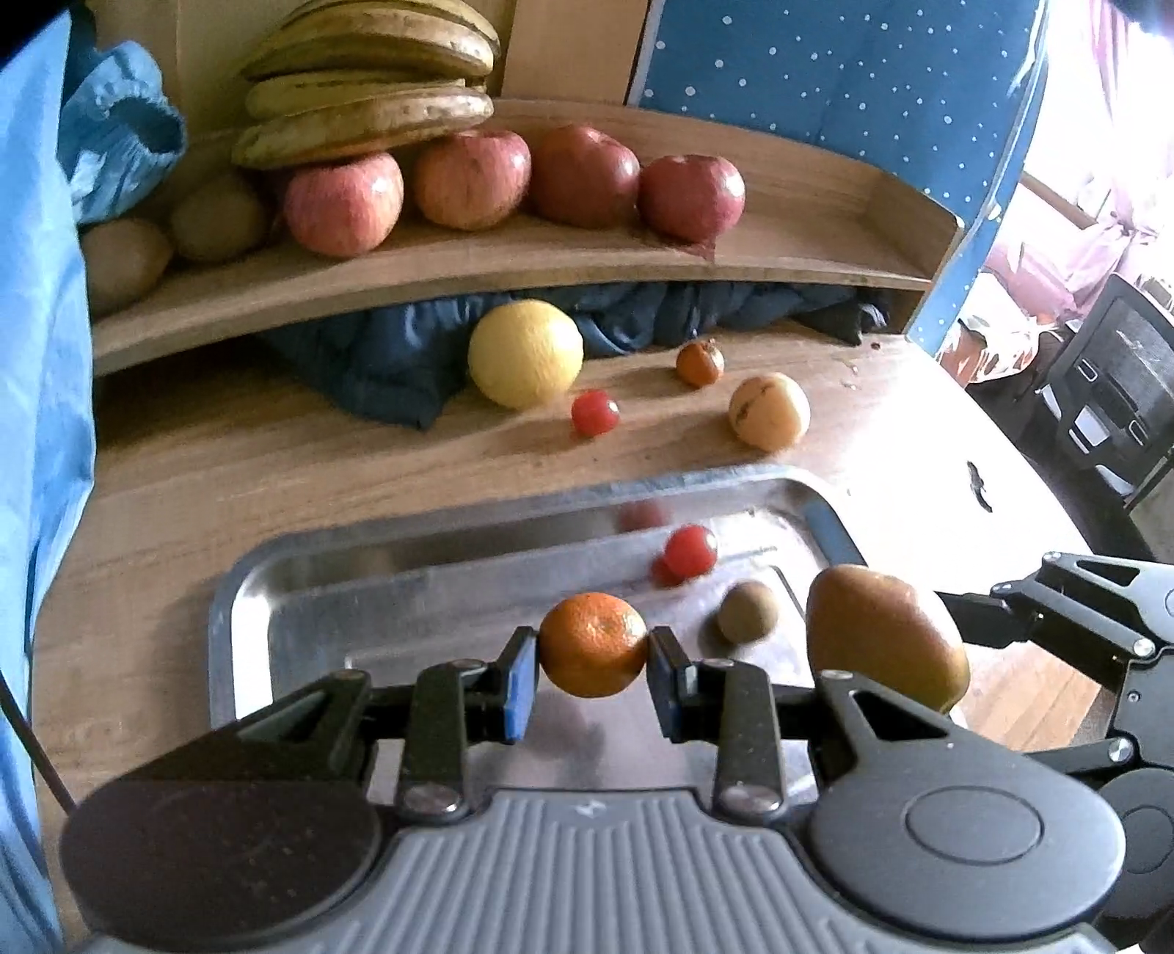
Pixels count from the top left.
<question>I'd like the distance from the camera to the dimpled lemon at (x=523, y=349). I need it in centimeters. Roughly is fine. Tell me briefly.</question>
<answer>The distance from the camera to the dimpled lemon at (x=523, y=349) is 26 cm.</answer>
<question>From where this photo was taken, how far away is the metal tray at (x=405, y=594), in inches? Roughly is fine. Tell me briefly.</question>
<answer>The z-distance from the camera to the metal tray at (x=405, y=594) is 8 in.</answer>
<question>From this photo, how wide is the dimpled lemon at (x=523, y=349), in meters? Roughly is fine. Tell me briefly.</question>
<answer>The dimpled lemon at (x=523, y=349) is roughly 0.06 m across.</answer>
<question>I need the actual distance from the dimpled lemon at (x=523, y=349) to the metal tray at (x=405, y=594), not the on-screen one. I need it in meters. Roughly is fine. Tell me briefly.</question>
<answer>Between the dimpled lemon at (x=523, y=349) and the metal tray at (x=405, y=594), the distance is 0.13 m.</answer>
